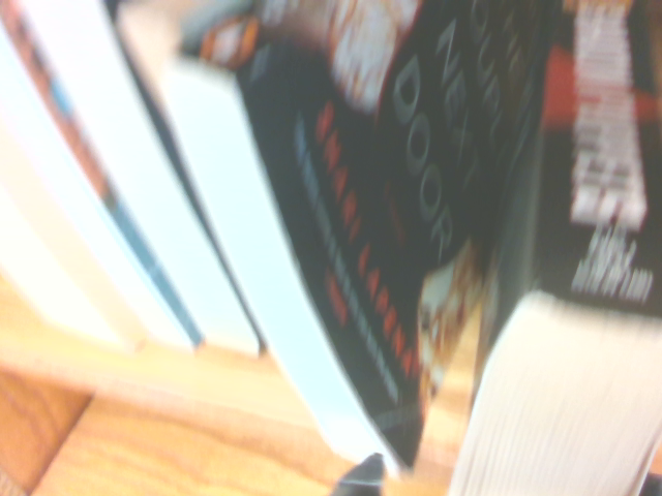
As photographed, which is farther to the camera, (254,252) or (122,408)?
(122,408)

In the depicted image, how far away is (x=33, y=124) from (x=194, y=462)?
0.407 meters

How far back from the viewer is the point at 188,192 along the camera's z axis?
0.153 meters

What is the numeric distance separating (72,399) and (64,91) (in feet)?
1.484

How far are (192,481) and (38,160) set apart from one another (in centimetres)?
39.2

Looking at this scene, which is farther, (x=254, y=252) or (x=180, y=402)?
(x=180, y=402)

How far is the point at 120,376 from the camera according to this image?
0.651 ft

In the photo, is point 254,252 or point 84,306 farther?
point 84,306

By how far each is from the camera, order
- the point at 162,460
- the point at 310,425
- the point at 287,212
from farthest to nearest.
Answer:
the point at 162,460
the point at 310,425
the point at 287,212

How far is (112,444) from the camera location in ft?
1.698

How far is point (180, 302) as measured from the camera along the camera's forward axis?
191mm

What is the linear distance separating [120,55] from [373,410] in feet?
0.336

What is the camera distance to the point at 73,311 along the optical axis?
0.646 feet

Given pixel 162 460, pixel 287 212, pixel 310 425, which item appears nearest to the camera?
pixel 287 212

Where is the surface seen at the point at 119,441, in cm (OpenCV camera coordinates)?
(-17.4, 16.4, 51.9)

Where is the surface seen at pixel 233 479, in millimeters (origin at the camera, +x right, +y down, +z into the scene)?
(-77, 185, 490)

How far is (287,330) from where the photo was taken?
0.146 meters

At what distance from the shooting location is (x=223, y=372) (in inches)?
7.58

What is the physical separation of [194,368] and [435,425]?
7.5 cm

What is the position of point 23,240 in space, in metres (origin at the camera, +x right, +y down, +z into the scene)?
(-0.088, 0.000, 0.180)

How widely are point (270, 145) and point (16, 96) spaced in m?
0.073

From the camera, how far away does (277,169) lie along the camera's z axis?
4.71 inches

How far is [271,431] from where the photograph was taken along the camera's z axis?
0.603 ft
